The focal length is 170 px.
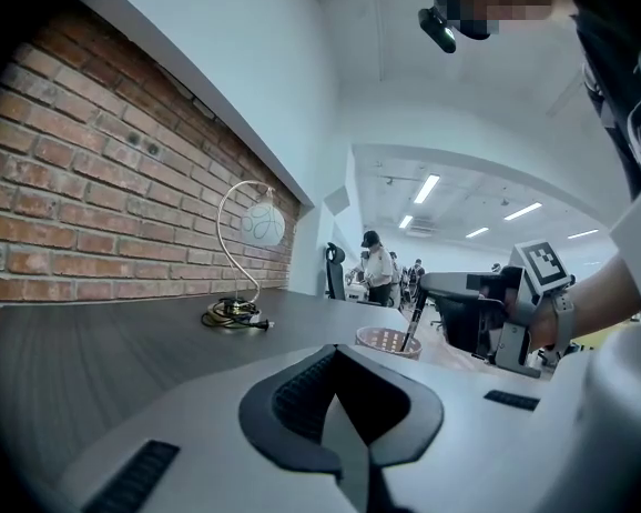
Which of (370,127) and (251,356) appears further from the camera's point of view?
(370,127)

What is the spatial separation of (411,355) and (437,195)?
472.6 cm

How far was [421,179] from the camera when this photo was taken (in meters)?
3.06

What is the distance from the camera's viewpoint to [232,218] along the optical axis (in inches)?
28.75

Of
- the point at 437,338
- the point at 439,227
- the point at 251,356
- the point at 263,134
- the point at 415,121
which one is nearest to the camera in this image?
the point at 251,356

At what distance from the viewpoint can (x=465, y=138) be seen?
1126 millimetres

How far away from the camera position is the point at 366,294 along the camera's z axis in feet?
6.67

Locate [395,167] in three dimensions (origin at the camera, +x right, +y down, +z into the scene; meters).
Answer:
(1.465, -1.794, 2.914)

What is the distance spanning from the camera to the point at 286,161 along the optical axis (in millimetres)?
850

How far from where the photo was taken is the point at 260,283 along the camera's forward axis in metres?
0.98

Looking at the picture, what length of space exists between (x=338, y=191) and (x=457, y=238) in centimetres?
536.0

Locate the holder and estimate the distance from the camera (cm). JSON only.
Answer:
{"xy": [388, 339], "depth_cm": 22.2}

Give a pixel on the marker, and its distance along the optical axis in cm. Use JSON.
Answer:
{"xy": [411, 327], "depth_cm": 19.9}

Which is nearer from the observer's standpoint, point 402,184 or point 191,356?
point 191,356

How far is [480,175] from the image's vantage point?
7.564 feet

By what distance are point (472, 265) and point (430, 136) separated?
519.6 centimetres

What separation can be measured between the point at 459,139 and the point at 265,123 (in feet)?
5.88

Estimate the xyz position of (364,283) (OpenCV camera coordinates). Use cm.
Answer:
(57.5, 36.0, 213.6)

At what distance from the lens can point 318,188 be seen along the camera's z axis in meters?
1.36
